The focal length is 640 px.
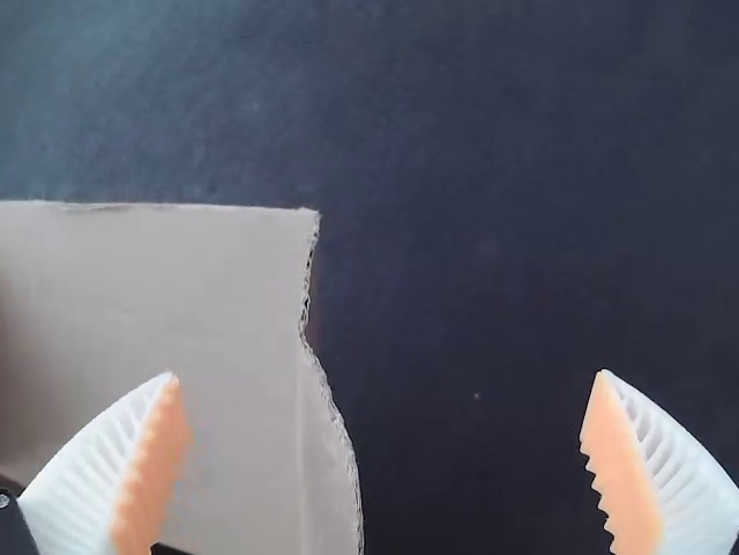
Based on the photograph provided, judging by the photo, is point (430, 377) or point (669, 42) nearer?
point (430, 377)

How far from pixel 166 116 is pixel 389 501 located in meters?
0.283

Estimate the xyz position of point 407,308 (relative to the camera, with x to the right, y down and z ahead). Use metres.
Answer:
(0.014, 0.008, 0.316)

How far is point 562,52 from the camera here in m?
0.352

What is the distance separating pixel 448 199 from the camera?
1.090ft

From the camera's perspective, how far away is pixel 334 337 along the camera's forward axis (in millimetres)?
319

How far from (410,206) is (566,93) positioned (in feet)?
0.384

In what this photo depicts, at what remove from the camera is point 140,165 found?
38.3 centimetres

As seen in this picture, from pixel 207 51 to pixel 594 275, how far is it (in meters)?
0.300

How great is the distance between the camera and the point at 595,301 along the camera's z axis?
0.979 ft

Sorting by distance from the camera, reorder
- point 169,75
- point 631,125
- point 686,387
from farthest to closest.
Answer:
1. point 169,75
2. point 631,125
3. point 686,387

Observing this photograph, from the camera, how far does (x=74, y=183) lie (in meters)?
0.392

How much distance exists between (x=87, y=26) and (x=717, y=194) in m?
0.506

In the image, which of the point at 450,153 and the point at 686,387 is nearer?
the point at 686,387

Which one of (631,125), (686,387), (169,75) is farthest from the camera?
(169,75)

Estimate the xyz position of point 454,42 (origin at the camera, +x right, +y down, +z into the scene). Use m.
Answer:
(0.048, -0.156, 0.369)

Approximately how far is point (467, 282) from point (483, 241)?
0.024 m

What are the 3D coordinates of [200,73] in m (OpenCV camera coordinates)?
(-0.123, -0.151, 0.402)

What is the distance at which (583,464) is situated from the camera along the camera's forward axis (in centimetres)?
27.4

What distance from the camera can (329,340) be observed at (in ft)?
1.044

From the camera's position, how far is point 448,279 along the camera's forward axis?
0.317m

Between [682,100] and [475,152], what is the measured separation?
137mm

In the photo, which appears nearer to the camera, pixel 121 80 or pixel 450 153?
pixel 450 153
